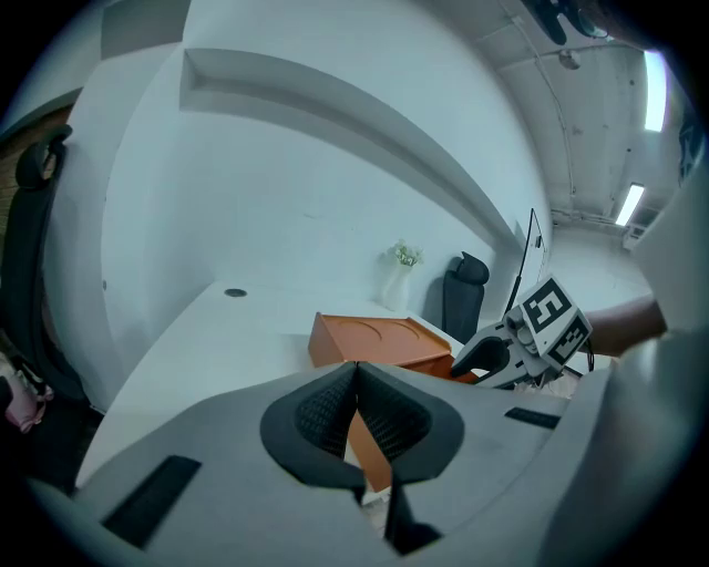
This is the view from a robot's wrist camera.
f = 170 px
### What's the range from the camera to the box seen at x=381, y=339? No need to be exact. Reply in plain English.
I'd estimate 304 mm.

